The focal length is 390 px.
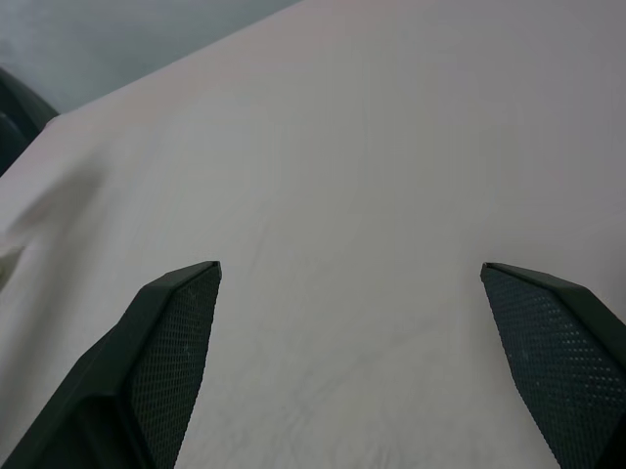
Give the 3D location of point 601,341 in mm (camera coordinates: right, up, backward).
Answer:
(47, -17, -62)

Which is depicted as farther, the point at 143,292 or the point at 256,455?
the point at 256,455

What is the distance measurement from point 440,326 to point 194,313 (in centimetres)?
12.2

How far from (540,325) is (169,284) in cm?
7.5

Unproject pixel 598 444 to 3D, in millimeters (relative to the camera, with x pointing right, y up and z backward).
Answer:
(47, -34, -62)

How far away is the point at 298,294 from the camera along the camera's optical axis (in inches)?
8.46

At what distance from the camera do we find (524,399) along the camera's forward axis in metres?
0.083

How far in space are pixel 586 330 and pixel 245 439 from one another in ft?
0.526

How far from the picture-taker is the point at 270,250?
24.7 cm

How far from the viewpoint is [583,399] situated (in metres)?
0.065

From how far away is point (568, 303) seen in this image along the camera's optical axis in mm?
71

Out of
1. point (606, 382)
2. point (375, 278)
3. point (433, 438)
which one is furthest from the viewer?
point (375, 278)

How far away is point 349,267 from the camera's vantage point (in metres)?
0.212

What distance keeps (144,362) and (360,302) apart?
0.145 meters

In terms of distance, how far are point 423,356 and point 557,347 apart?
0.323 ft

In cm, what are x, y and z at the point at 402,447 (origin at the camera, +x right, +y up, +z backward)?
(3.6, -8.3, -14.9)

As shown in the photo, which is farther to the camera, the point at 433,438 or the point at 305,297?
the point at 305,297

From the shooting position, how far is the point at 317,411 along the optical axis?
0.564 feet

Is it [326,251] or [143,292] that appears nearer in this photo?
[143,292]

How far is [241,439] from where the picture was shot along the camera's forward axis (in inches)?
7.16

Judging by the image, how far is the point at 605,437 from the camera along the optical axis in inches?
2.39

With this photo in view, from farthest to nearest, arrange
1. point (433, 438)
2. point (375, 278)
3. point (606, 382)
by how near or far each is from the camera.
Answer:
1. point (375, 278)
2. point (433, 438)
3. point (606, 382)
